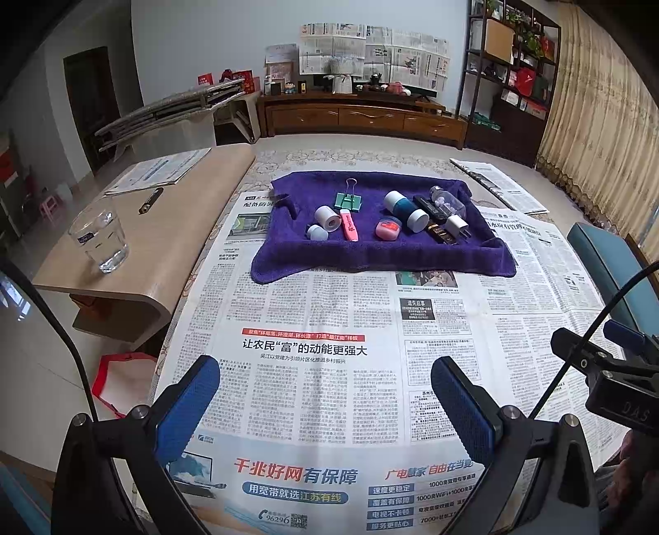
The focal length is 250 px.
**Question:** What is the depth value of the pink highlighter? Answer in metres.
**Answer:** 0.367 metres

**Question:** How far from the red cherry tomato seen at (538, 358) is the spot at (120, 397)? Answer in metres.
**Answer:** Can't see any red cherry tomato

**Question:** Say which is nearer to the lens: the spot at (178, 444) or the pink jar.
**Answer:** The spot at (178, 444)

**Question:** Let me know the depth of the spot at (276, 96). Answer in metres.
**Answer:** 1.634 metres

